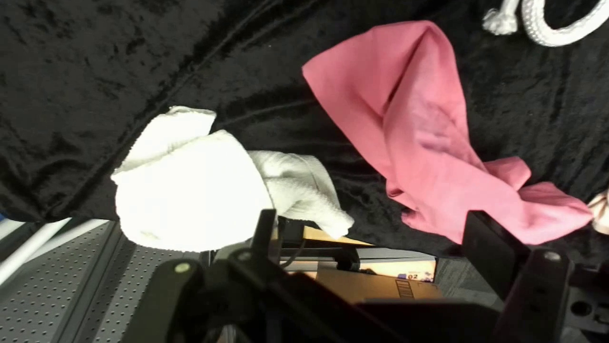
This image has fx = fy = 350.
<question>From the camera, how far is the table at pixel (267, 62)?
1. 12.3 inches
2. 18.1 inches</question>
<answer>1</answer>
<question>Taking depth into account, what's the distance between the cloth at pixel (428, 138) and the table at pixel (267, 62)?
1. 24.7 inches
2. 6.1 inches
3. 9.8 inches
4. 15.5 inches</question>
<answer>2</answer>
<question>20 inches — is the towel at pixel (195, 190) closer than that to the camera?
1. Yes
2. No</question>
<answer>1</answer>
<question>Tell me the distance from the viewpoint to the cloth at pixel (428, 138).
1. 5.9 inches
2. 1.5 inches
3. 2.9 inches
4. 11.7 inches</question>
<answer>4</answer>
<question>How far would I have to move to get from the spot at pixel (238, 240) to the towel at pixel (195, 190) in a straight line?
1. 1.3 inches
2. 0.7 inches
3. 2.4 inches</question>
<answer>3</answer>
